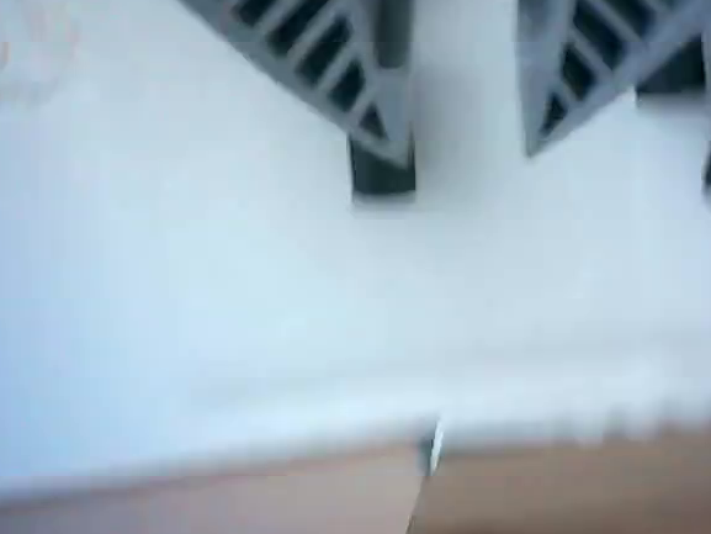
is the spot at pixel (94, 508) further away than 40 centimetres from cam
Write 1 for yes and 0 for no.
0
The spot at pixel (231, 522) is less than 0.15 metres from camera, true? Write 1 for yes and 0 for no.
0
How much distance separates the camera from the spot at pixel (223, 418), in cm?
approximately 28.1 centimetres
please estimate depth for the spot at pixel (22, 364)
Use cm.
approximately 27.4 centimetres
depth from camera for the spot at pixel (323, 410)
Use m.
approximately 0.289 metres
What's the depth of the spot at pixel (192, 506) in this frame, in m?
approximately 0.270 metres
